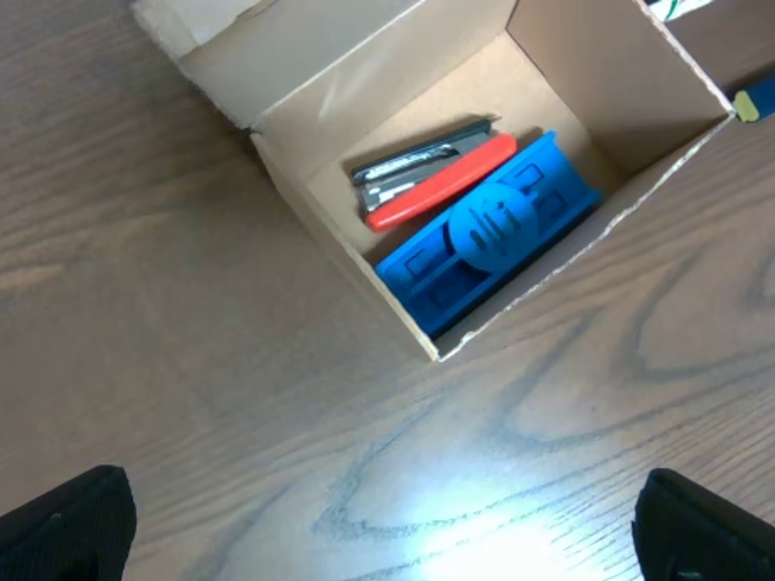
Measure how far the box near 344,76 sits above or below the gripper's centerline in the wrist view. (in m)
up by 0.055
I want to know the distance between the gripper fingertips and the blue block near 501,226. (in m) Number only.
0.252
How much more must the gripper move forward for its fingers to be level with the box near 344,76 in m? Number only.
0.218
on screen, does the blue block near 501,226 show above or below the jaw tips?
above
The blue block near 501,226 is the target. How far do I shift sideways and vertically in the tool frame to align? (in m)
right by 0.072, then down by 0.028
